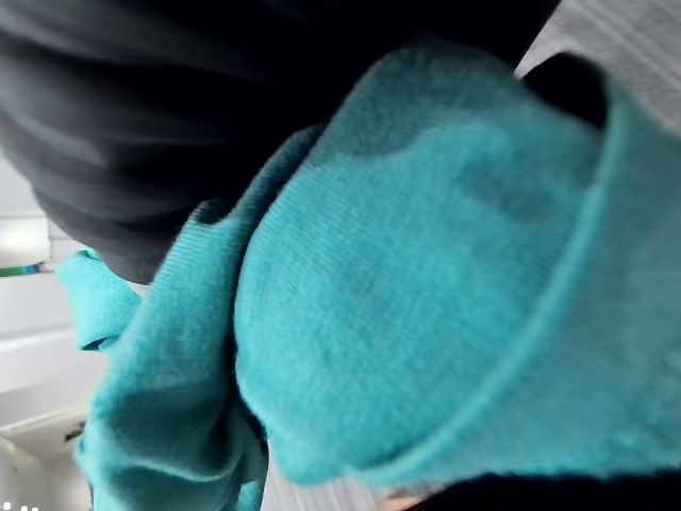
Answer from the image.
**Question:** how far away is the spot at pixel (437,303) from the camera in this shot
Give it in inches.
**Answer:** 2.0 inches.

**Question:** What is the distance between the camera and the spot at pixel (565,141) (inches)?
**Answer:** 1.9 inches.

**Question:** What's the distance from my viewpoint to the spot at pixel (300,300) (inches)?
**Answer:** 2.2 inches.

